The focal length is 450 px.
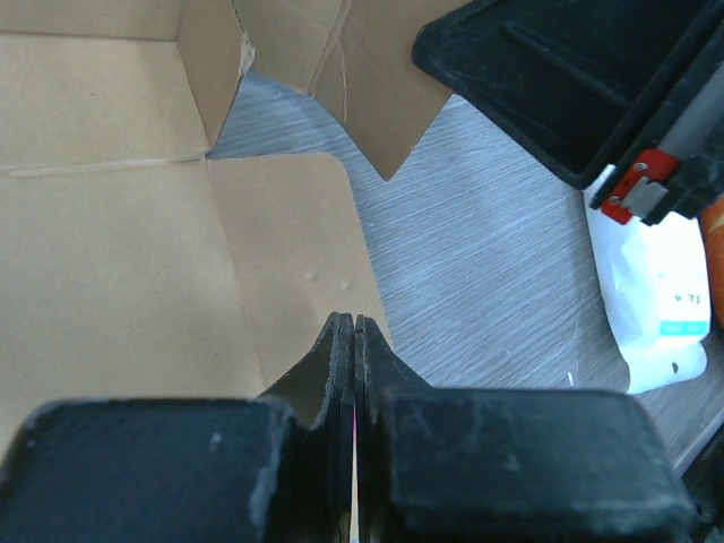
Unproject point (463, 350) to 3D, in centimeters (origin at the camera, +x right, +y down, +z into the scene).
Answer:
(5.5, 4.2, 24.6)

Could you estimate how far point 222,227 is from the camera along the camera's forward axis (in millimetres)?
198

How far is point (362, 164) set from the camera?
241 mm

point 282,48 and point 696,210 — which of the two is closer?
point 696,210

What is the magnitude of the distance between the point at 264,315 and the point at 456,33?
5.27 inches

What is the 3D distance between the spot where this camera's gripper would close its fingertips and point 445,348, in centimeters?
10.6

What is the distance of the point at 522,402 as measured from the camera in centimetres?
3.4

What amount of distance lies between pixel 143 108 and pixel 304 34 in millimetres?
78

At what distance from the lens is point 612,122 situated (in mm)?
121

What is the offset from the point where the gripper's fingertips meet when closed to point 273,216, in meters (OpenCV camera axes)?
(-0.039, -0.045, 0.061)

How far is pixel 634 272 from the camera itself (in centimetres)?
28.1

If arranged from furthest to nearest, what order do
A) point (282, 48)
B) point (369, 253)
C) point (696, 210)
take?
point (369, 253)
point (282, 48)
point (696, 210)

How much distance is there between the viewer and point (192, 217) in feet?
0.63

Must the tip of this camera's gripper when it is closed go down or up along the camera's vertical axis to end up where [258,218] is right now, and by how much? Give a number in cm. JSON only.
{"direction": "up", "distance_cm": 4.4}

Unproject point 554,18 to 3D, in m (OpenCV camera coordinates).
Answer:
(0.054, -0.072, 0.124)

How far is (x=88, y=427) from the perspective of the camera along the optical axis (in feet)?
0.11

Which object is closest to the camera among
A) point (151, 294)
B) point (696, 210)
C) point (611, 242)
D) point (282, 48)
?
point (696, 210)

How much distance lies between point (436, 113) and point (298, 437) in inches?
6.03

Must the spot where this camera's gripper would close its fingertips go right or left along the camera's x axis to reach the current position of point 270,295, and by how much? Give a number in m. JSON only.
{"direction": "left", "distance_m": 0.038}

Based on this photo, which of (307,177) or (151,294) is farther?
(307,177)

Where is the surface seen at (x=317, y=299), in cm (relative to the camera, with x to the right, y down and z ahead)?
(-2.2, 1.2, 21.1)

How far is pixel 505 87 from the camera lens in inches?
5.51

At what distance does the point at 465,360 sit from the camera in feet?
0.81

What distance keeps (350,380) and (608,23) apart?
0.11 meters

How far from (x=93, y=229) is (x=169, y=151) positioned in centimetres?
4.7

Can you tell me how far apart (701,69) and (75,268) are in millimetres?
202

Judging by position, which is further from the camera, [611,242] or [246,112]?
[611,242]
